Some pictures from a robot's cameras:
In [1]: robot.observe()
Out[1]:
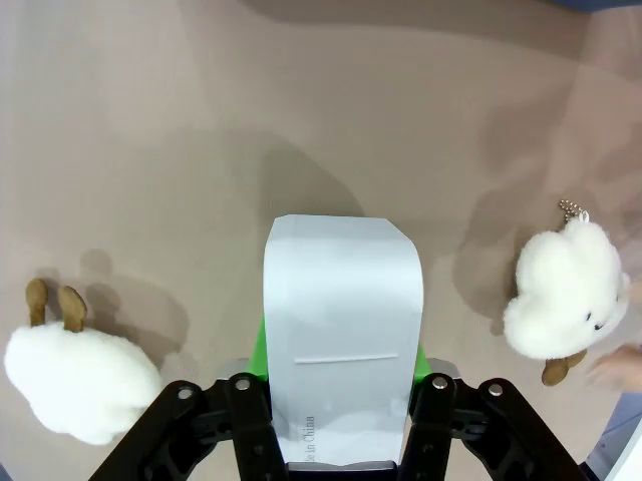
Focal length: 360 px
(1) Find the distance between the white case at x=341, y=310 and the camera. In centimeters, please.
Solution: About 9.6 centimetres
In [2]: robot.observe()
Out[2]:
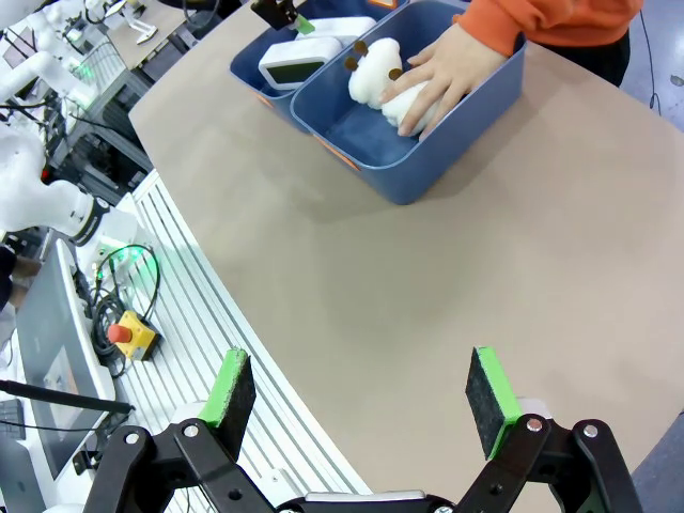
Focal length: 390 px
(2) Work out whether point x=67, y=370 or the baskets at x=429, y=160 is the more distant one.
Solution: Point x=67, y=370
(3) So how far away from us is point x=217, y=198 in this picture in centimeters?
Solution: About 59.8 centimetres
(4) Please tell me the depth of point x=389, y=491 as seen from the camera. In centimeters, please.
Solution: About 35.8 centimetres
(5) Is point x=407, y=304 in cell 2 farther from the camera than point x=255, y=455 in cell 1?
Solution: Yes
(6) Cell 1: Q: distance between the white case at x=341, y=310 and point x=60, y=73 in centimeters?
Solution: About 17.2 centimetres
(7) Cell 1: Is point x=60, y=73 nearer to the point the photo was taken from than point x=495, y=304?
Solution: Yes
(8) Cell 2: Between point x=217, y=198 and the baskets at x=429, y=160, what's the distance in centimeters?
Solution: About 35.1 centimetres
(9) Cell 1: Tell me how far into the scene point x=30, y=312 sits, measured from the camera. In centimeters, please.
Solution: About 14.9 centimetres
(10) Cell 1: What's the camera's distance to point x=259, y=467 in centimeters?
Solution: About 7.4 centimetres
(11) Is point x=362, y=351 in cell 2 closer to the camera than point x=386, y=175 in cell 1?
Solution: No
